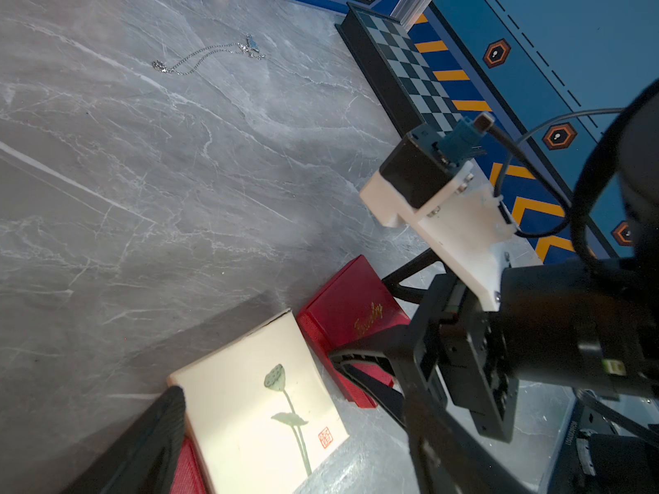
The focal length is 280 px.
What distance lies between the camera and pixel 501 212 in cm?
16.2

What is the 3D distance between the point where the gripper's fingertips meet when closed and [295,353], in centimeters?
10.1

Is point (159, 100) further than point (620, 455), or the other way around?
point (620, 455)

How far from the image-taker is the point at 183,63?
0.281m

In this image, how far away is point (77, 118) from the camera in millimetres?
200

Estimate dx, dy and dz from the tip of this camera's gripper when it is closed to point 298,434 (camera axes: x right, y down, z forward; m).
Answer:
(-0.009, 0.061, 0.078)

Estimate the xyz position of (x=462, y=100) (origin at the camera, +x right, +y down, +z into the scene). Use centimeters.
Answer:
(29.3, -31.0, 66.0)

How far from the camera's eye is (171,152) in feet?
0.769

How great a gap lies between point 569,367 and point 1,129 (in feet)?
1.199

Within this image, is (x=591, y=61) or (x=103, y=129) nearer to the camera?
(x=103, y=129)

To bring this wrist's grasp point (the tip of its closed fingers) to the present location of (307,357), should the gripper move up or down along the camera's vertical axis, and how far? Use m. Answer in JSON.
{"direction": "down", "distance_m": 0.025}

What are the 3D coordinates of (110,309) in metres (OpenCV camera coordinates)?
(-0.147, 0.039, 0.169)

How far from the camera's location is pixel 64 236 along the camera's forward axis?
0.168 m

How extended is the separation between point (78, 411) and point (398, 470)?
242mm

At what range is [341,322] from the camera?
0.743 ft

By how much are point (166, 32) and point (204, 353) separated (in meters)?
0.324

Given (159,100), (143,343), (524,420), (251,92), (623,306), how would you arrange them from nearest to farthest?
(623,306)
(143,343)
(159,100)
(251,92)
(524,420)

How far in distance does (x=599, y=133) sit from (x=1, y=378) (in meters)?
0.801

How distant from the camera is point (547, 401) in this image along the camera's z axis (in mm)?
405

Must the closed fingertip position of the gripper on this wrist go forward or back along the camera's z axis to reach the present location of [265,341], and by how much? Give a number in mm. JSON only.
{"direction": "forward", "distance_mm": 89}

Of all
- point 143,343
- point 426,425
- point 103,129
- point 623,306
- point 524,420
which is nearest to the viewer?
point 426,425

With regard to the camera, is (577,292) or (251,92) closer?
(577,292)

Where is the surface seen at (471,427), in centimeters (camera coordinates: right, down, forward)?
(14.5, 17.6, 31.2)

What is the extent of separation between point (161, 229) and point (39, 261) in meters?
0.075

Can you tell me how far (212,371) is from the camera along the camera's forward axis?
159 millimetres

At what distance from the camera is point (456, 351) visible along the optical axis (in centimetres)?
14.2

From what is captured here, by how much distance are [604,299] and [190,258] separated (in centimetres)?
24.2
